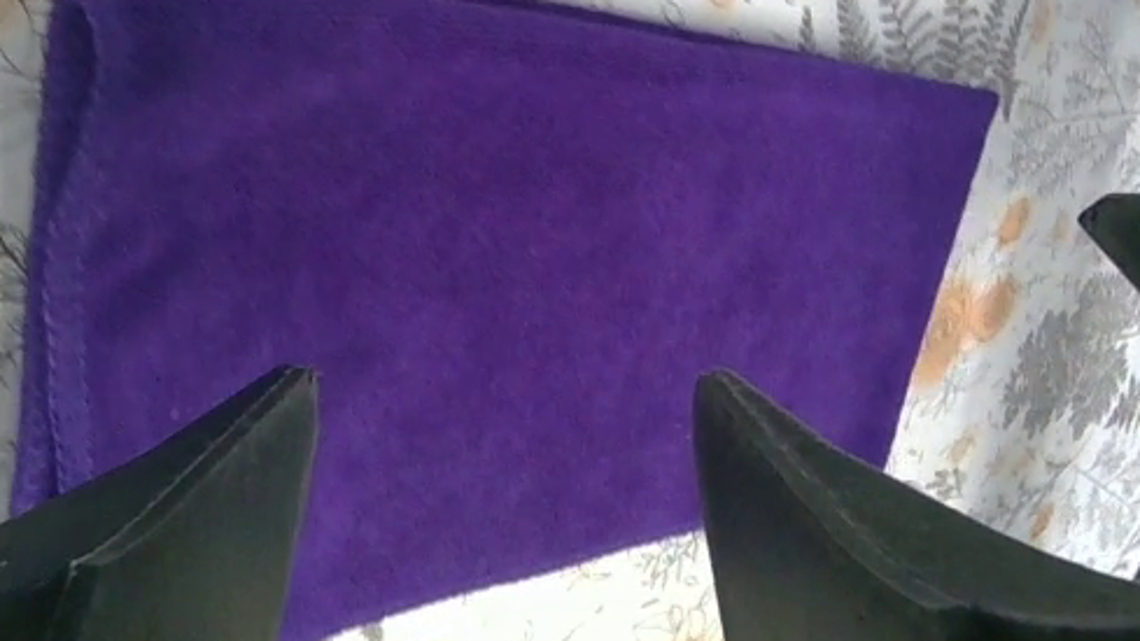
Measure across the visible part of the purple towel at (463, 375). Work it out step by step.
Real size ≈ 14.7 cm
Opposite edges: (420, 601), (534, 4)
Size in the image = sqrt((534 - 420)^2 + (601 - 4)^2) = 608 px
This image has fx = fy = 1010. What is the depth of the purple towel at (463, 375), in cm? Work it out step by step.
Depth = focal length * real size / size in the image = 1010 * 14.7 / 608 = 24.4 cm
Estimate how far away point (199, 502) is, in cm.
9.6
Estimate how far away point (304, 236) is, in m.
0.198
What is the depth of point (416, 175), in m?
0.211
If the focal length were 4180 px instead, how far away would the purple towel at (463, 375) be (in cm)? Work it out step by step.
Depth = focal length * real size / size in the image = 4180 * 14.7 / 608 = 101.1 cm
